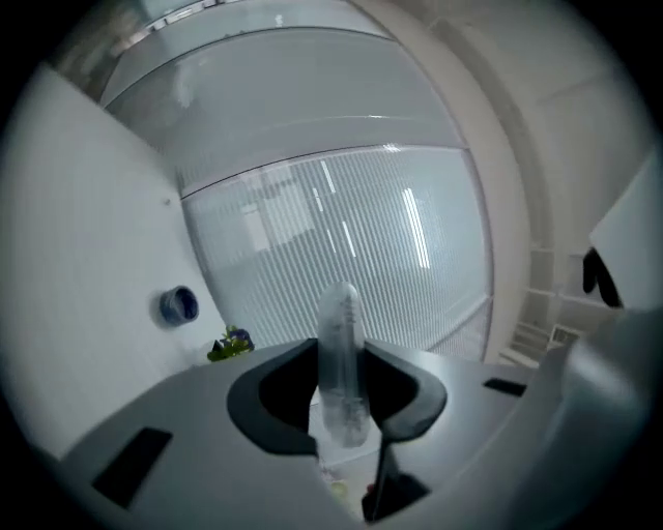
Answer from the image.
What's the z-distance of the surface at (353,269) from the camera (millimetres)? Around 578 millimetres.
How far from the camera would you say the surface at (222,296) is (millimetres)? I'd say 486 millimetres.
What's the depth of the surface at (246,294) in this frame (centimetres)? I'd estimate 50.5 centimetres.
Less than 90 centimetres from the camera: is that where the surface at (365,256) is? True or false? true
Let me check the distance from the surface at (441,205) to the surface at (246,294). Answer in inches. Roughly 36.4 inches.
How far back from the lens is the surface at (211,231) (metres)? Close to 0.449 metres.
